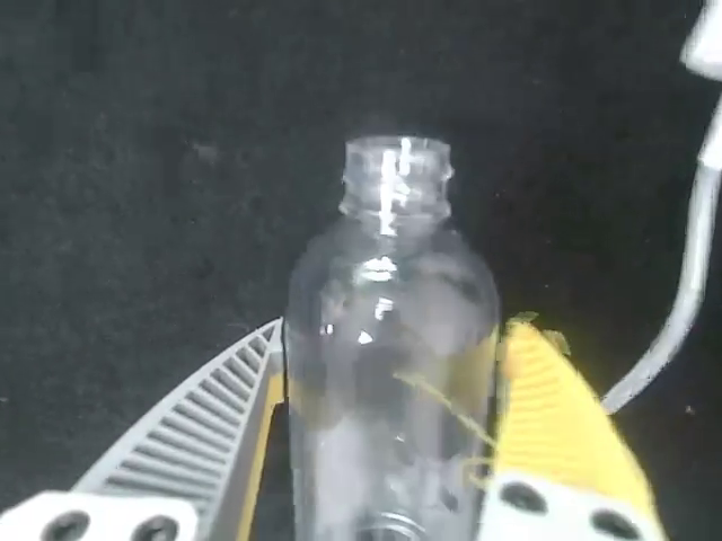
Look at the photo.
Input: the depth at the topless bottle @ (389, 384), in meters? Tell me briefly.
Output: From where the picture was taken, the topless bottle @ (389, 384) is about 0.106 meters away.
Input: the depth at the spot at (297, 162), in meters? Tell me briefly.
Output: From where the picture was taken, the spot at (297, 162) is about 0.117 meters away.
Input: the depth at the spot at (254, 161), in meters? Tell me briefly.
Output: From where the picture was taken, the spot at (254, 161) is about 0.118 meters away.
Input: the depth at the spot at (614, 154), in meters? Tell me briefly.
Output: From where the picture was taken, the spot at (614, 154) is about 0.113 meters away.
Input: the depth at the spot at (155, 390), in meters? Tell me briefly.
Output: From where the picture was taken, the spot at (155, 390) is about 0.142 meters away.
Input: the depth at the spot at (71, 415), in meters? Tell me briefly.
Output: From where the picture was taken, the spot at (71, 415) is about 0.147 meters away.
